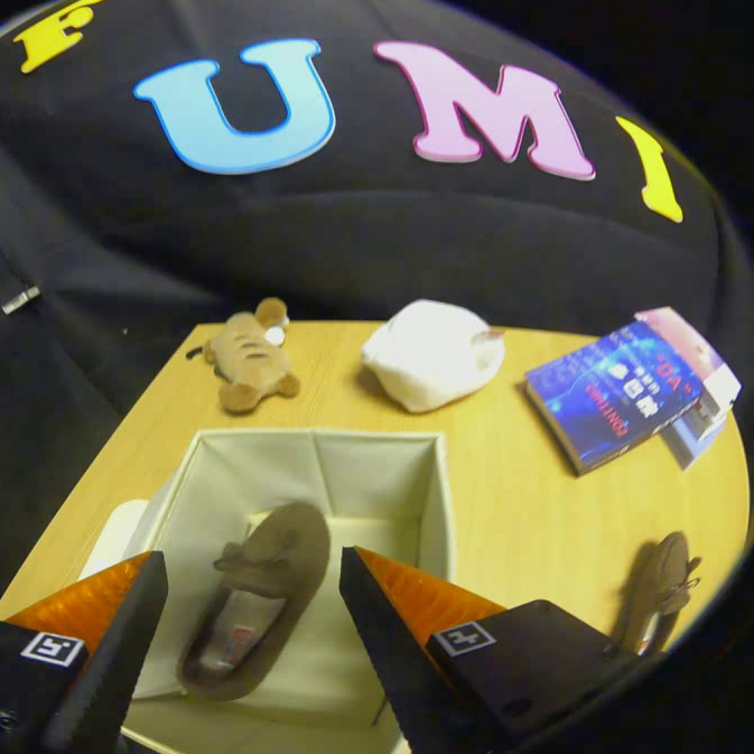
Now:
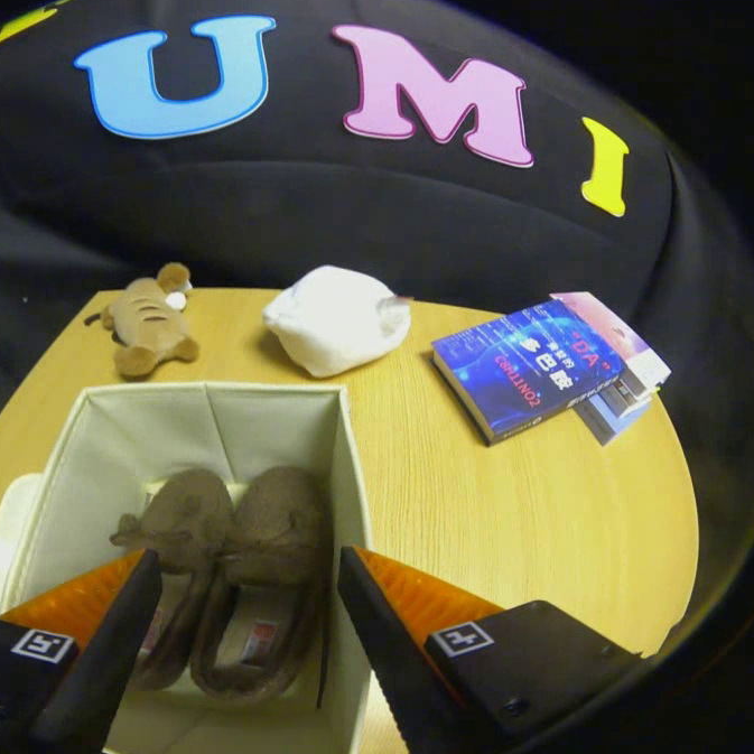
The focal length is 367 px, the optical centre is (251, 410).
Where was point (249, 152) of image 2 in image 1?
[330, 184]
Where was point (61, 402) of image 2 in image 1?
[166, 434]
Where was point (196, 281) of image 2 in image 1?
[293, 315]
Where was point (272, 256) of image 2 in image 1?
[365, 286]
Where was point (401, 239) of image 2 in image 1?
[488, 263]
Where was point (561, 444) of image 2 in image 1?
[645, 472]
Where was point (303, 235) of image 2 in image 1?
[392, 265]
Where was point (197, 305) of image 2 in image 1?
[295, 339]
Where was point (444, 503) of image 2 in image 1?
[530, 537]
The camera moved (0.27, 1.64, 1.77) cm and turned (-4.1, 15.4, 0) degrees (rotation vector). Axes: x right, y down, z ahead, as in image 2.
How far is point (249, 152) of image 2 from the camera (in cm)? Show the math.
Same point in image 1: (330, 184)
Lens distortion: too large to triangulate
Estimated depth ≈ 45.2 cm
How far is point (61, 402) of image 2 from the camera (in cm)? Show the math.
Same point in image 1: (166, 434)
Lens distortion: too large to triangulate
Estimated depth ≈ 47.1 cm
